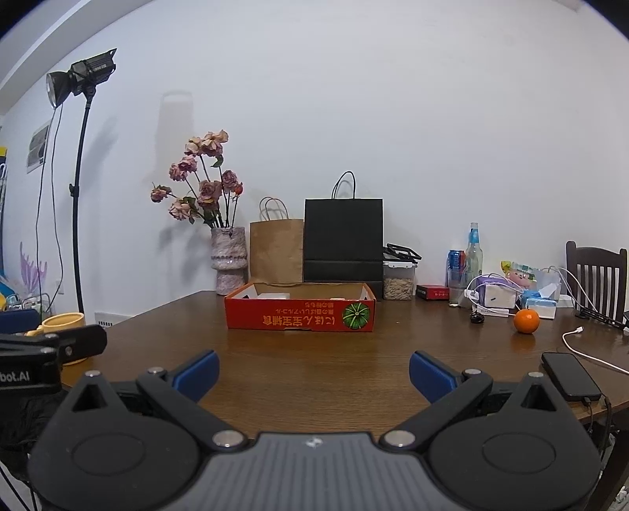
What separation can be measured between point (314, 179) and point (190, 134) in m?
0.59

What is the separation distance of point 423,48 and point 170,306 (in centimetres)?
137.7

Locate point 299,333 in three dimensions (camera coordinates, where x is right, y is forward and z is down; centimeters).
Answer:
(-3.4, 61.5, 10.7)

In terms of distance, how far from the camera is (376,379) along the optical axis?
0.41 meters

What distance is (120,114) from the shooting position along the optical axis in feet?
3.59

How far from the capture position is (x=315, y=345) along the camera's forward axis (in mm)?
549

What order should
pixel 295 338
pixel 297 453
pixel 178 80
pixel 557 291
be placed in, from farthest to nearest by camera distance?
pixel 178 80, pixel 557 291, pixel 295 338, pixel 297 453

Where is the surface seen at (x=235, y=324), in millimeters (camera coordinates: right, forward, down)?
(-182, 640, 92)

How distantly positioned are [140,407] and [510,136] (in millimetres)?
1302

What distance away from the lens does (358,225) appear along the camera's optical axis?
0.92 metres

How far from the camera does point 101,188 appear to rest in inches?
46.01

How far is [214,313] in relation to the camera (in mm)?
760

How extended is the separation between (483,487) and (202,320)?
73.6cm

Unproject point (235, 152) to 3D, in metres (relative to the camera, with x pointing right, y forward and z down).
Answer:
(-0.318, 1.046, -0.519)

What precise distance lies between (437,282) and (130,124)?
1599mm

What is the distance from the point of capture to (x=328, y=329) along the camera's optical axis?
627 millimetres

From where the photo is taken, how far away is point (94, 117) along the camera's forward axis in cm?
111.8

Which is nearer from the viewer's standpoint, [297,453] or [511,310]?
[297,453]

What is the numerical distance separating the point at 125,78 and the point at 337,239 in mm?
1503

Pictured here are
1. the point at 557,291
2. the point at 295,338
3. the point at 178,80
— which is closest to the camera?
the point at 295,338

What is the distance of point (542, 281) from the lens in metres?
0.70

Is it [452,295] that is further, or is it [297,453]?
[452,295]

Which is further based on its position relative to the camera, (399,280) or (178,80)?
(178,80)
